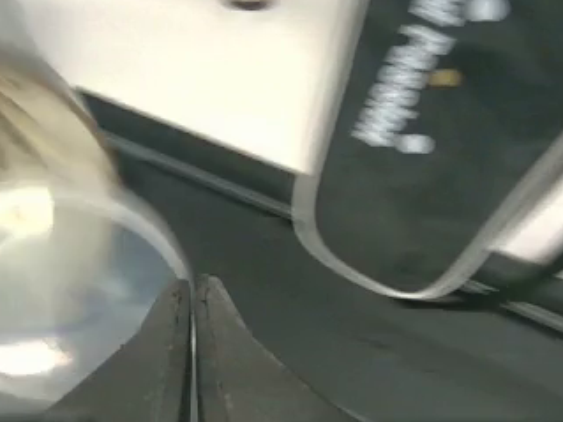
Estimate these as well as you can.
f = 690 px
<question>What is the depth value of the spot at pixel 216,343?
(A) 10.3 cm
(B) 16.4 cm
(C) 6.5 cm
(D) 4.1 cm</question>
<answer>(A) 10.3 cm</answer>
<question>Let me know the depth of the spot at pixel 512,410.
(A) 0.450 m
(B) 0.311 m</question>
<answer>(A) 0.450 m</answer>
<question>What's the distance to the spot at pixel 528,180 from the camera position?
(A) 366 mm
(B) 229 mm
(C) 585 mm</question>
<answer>(A) 366 mm</answer>
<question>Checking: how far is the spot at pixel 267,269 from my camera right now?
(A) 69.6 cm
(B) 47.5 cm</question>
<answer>(B) 47.5 cm</answer>
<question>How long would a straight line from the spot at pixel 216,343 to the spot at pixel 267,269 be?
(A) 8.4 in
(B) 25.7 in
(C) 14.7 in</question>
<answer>(C) 14.7 in</answer>
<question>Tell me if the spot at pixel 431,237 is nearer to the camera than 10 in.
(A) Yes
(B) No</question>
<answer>(B) No</answer>
